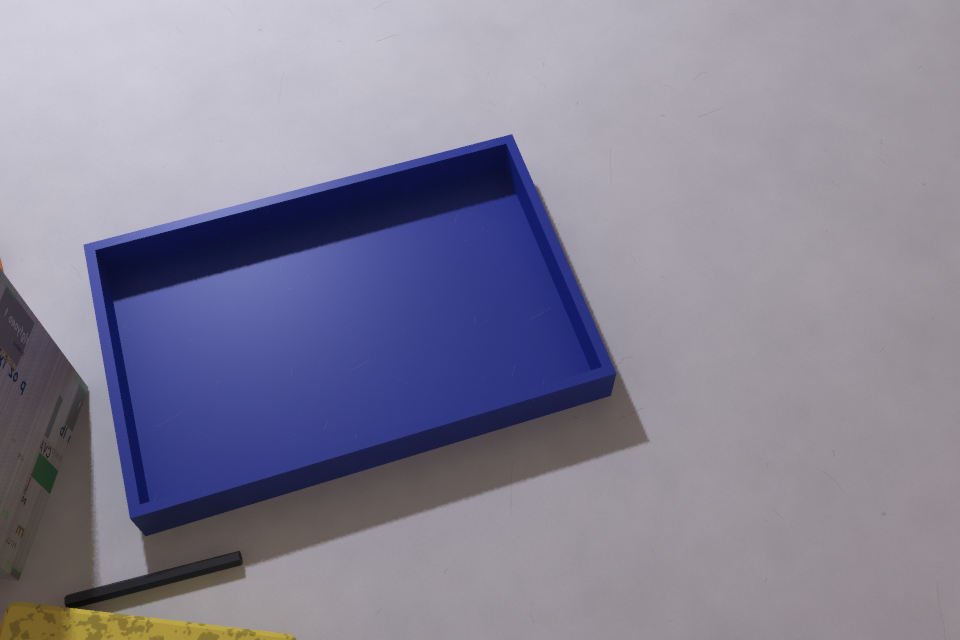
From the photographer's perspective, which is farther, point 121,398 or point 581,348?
point 581,348

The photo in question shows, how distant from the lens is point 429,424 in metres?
0.434

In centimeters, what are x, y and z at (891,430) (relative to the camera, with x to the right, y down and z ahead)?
(17.7, 4.8, 45.6)

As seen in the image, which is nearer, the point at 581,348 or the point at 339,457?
the point at 339,457

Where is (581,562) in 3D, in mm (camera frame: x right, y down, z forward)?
(41, 98, 428)

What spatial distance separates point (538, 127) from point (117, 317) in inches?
8.85

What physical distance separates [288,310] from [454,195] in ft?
0.324

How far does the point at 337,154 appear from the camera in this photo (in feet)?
1.740

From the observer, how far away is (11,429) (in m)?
0.403

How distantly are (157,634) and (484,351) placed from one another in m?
0.179

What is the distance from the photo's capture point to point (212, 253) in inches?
19.60

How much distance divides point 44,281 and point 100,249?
3.9 centimetres

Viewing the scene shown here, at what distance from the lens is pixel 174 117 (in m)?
0.542

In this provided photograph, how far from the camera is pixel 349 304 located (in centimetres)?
48.4

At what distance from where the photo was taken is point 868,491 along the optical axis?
17.43 inches

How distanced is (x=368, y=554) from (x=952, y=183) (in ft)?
1.098

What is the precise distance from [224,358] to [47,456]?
8.3cm

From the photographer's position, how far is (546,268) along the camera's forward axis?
1.619 feet

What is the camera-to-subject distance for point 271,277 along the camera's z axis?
491mm

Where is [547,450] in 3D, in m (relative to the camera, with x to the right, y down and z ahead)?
(0.029, 0.056, 0.452)
